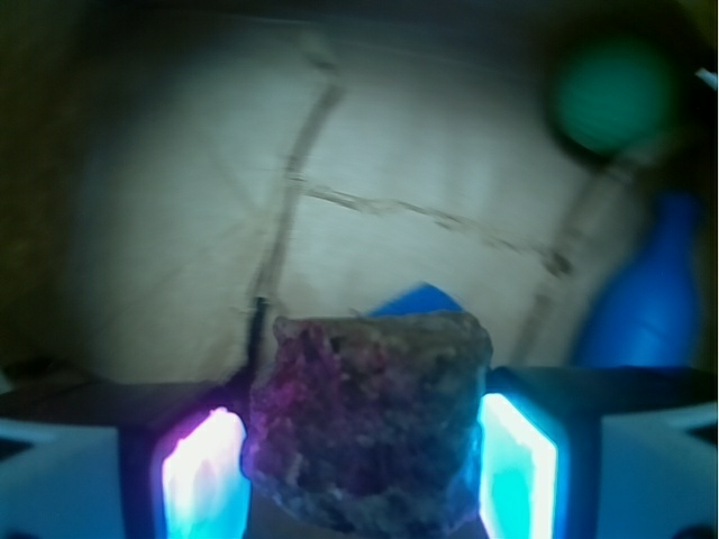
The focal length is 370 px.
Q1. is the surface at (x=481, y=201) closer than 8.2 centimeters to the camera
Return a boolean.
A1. false

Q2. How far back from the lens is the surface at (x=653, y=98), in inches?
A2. It's roughly 4.4 inches from the lens.

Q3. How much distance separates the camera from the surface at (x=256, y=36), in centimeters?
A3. Roughly 14.0 centimeters from the viewpoint.

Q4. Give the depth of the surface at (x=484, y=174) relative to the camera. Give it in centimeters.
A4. That's 14.1 centimeters.

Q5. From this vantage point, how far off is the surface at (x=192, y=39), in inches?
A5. It's roughly 5.5 inches from the lens.

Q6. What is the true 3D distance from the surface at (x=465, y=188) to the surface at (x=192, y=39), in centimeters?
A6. I get 12.3 centimeters.

